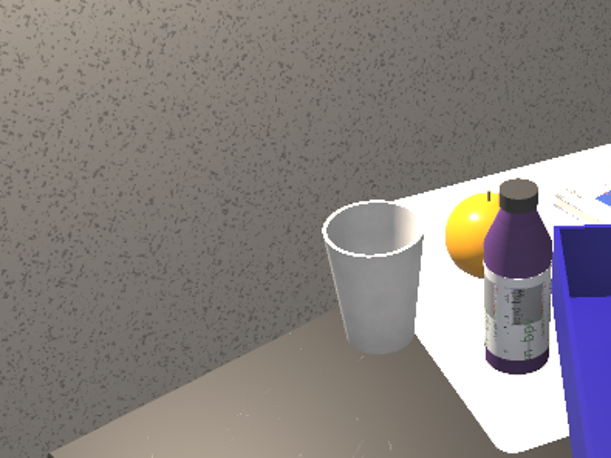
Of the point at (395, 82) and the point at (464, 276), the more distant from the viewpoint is the point at (395, 82).
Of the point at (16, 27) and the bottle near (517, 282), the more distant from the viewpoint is the point at (16, 27).
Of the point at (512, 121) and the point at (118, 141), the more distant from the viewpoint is the point at (512, 121).
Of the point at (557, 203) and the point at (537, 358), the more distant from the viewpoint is the point at (557, 203).
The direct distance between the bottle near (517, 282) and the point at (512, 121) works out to 0.71 m.
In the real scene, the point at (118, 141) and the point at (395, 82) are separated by 0.36 m, point to point.
